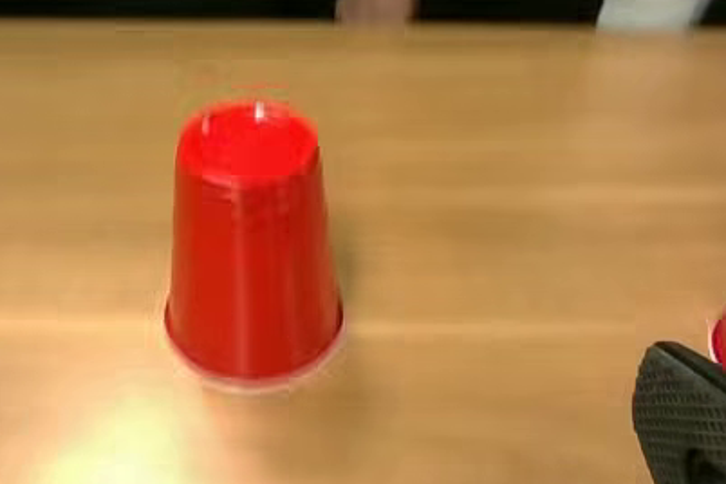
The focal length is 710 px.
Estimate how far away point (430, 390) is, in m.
0.34
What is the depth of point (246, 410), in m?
0.33
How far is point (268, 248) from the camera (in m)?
0.30
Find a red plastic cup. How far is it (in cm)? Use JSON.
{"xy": [255, 304], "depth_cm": 31.6}
